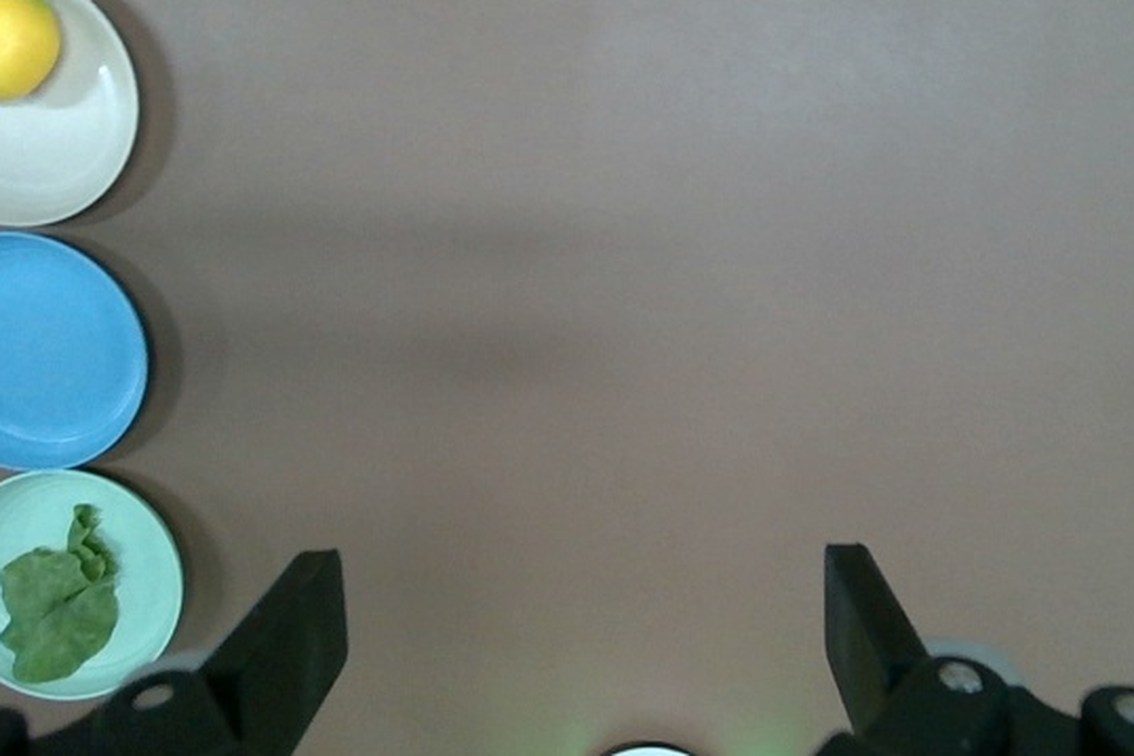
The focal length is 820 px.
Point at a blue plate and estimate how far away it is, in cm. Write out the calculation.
Pixel: (53, 335)
Opposite edges: (54, 243), (54, 468)
Apparent size = 468 - 243 = 225 px
Real size: about 18.6 cm
Depth = focal length * real size / apparent size = 820 * 18.6 / 225 = 67.8 cm
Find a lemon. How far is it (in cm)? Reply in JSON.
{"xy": [11, 26], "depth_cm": 55.0}
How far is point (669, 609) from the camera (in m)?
0.687
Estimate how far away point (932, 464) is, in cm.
66.3
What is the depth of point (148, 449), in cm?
67.6
